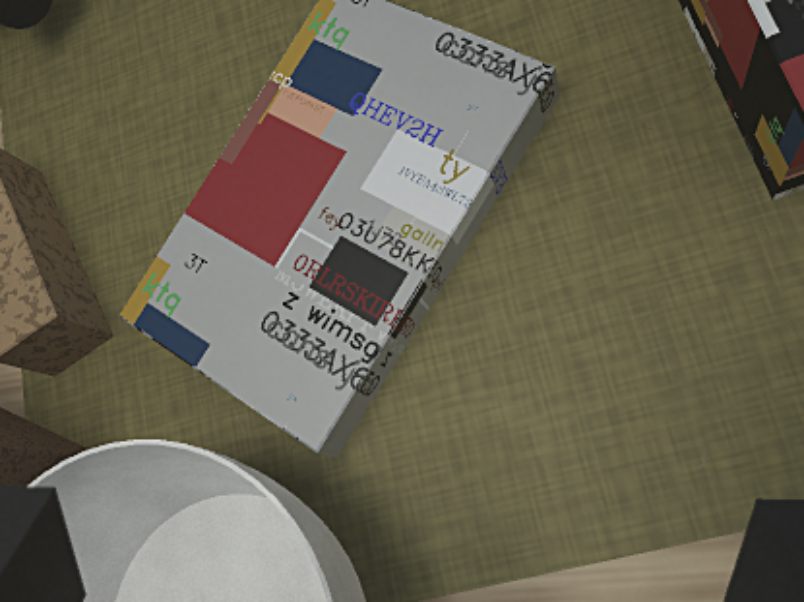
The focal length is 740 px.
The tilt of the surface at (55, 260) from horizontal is 90°.
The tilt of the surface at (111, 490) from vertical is 12°.
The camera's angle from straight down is 22°.
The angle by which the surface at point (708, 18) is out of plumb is 0°.
